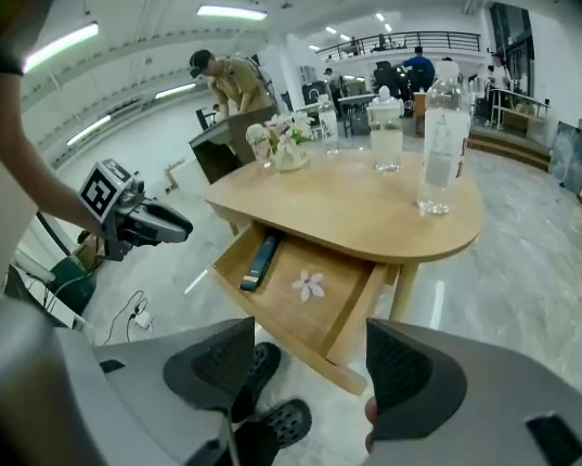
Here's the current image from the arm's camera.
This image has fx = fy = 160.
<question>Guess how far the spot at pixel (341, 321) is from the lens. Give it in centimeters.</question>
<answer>Roughly 24.0 centimeters.</answer>
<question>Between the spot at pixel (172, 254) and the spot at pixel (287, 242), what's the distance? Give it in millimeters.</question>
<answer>Roughly 1408 millimeters.</answer>
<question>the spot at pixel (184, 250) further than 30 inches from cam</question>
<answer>Yes.</answer>
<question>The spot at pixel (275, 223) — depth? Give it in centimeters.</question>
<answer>Roughly 31.8 centimeters.</answer>
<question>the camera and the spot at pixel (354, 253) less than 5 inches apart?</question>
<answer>No.</answer>
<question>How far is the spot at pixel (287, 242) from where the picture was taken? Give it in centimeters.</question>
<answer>Roughly 42.3 centimeters.</answer>
